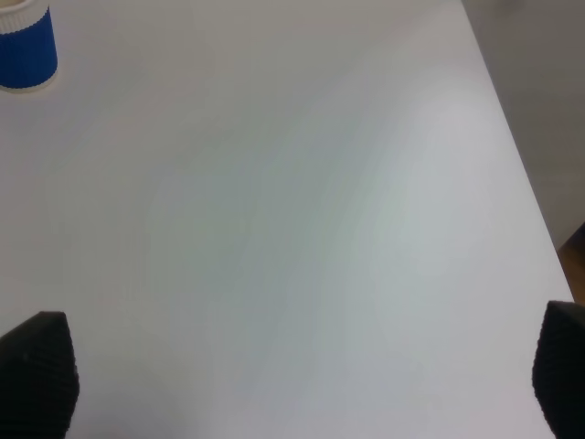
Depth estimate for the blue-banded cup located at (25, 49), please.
38.0 centimetres or so.
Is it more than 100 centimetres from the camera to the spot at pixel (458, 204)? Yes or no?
No.
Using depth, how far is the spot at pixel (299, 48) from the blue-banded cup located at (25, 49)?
Just about 23.9 centimetres.
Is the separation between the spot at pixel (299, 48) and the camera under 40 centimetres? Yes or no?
No.
